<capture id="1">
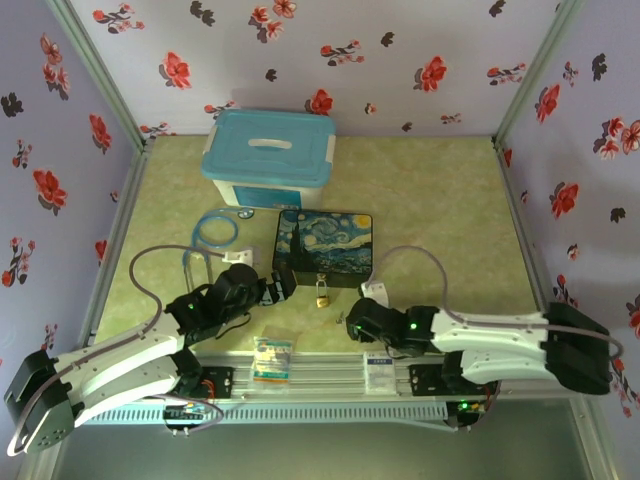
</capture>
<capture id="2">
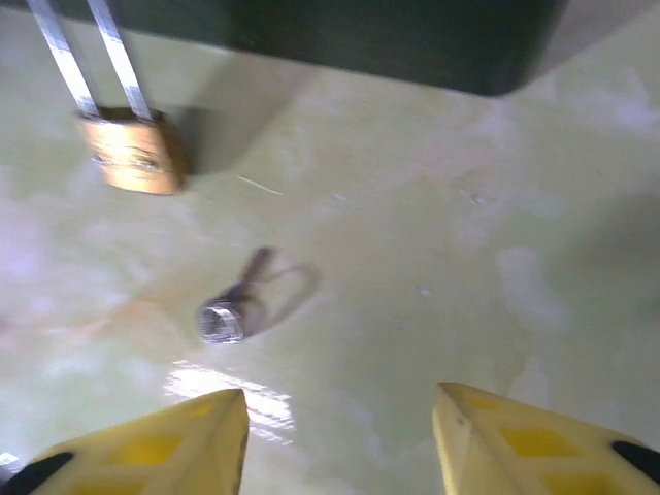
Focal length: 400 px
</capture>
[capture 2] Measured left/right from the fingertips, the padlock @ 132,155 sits 7 cm left.
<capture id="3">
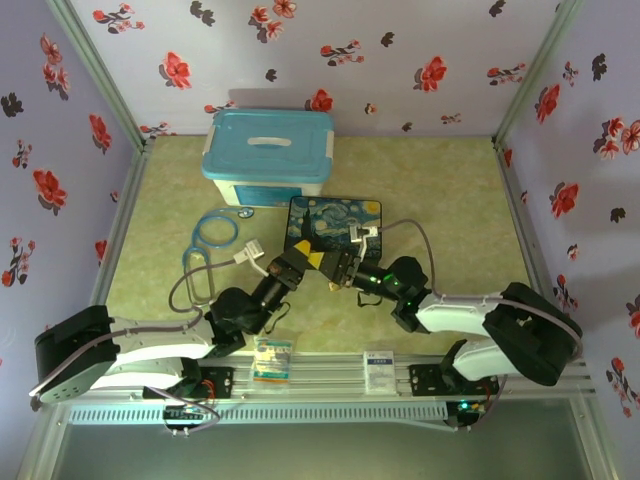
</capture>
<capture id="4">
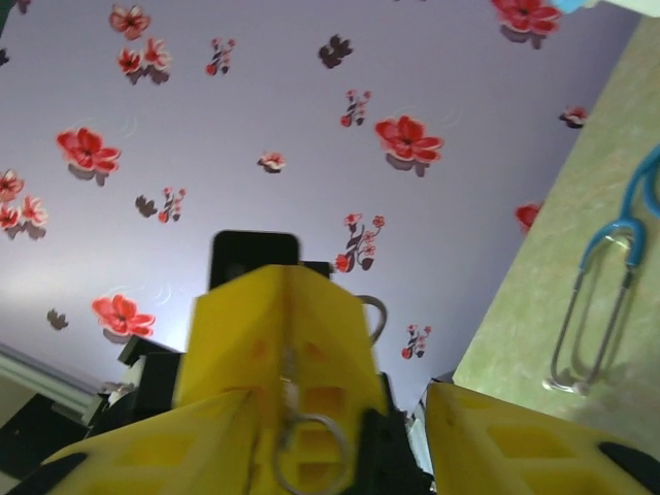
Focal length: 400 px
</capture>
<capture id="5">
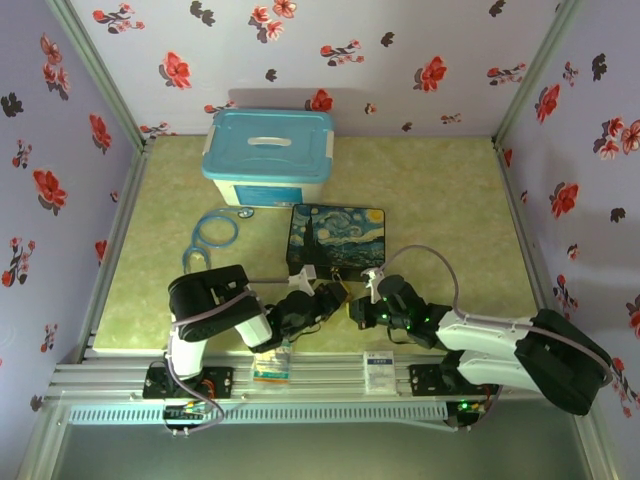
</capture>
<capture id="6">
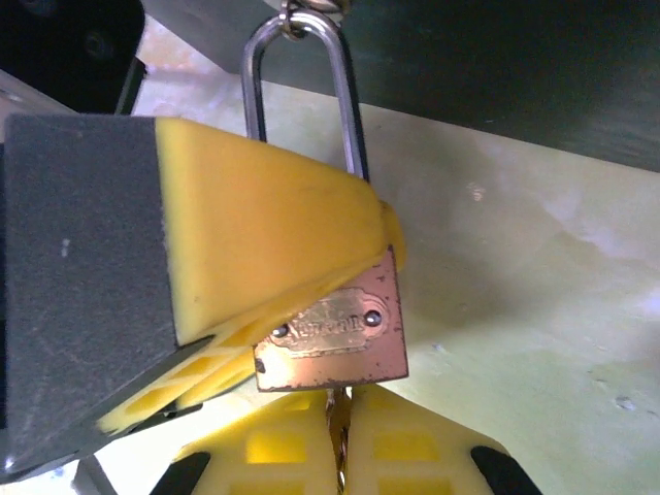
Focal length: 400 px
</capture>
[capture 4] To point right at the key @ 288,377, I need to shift 1 cm left and 1 cm up.
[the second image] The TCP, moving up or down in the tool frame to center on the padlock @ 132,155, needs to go 5 cm up.
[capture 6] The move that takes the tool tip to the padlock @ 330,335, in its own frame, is 0 cm left, 3 cm up and 1 cm back.
